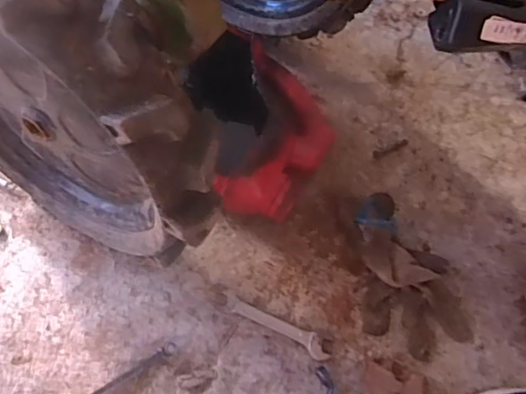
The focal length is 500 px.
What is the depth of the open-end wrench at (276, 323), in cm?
54.1
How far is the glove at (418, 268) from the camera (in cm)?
57.4
